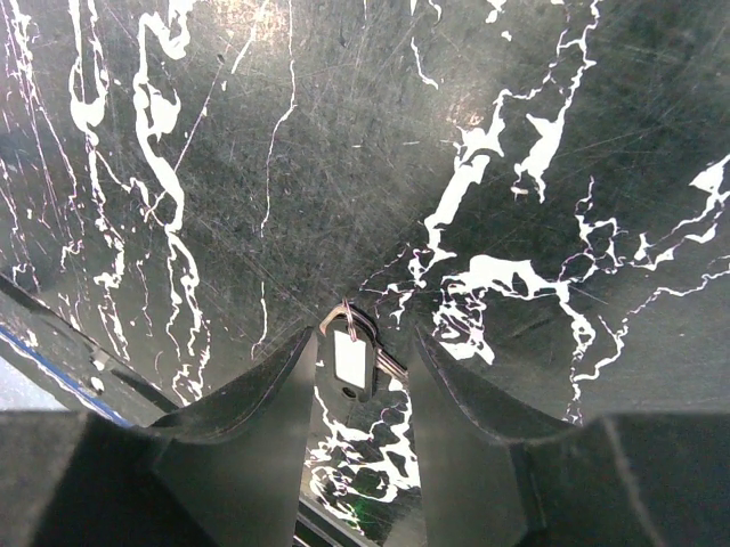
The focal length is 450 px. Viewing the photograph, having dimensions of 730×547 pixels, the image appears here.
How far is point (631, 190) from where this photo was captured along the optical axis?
0.107 m

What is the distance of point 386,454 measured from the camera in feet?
0.697

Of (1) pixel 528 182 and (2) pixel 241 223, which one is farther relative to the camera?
(2) pixel 241 223

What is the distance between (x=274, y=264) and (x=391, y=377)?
0.066 m

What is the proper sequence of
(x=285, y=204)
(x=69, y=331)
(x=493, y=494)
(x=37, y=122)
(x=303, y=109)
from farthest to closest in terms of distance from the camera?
(x=69, y=331), (x=37, y=122), (x=285, y=204), (x=303, y=109), (x=493, y=494)

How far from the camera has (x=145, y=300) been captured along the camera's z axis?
24.6 centimetres

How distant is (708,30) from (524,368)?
10.1 cm

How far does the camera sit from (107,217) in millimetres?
222

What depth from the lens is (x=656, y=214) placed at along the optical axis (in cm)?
10.7

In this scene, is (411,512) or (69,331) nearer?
(411,512)

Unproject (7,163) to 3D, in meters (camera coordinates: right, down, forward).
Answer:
(-0.196, -0.063, 0.242)

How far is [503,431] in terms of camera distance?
0.066 m

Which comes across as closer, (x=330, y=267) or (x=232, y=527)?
(x=232, y=527)

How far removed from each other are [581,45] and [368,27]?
0.052 meters

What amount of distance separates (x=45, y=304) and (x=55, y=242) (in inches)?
3.39

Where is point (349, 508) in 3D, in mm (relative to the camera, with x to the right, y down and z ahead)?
(-9, 134, 259)

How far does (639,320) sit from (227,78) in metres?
0.145

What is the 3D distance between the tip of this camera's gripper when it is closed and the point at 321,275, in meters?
0.034

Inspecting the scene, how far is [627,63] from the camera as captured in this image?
0.095 meters

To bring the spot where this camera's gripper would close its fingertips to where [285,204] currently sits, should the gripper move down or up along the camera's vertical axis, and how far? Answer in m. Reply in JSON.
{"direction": "up", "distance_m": 0.046}

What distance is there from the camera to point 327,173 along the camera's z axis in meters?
0.146

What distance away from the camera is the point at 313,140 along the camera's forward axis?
142 millimetres

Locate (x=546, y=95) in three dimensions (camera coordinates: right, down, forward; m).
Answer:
(0.043, -0.043, 0.105)

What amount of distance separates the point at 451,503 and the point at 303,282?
0.378 feet

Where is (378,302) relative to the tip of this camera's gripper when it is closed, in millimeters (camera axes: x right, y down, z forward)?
(6, -11, 16)

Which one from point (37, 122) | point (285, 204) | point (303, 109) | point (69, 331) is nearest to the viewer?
point (303, 109)

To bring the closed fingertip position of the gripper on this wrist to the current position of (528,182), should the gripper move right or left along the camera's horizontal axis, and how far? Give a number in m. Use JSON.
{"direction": "right", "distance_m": 0.044}
